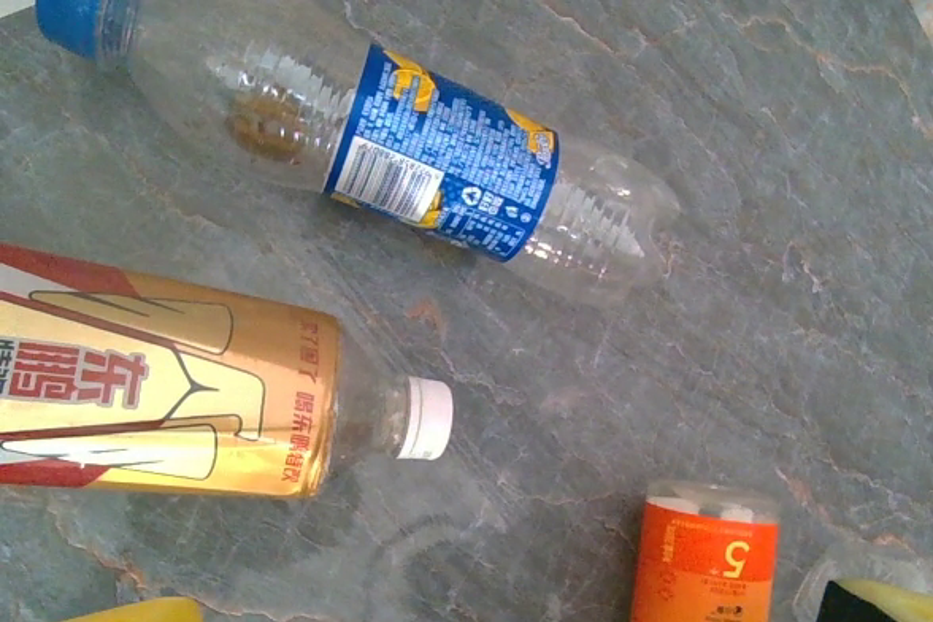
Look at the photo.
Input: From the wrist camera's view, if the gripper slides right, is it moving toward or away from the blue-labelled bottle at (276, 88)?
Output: away from
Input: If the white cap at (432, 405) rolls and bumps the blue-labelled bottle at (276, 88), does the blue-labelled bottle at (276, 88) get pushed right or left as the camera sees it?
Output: left
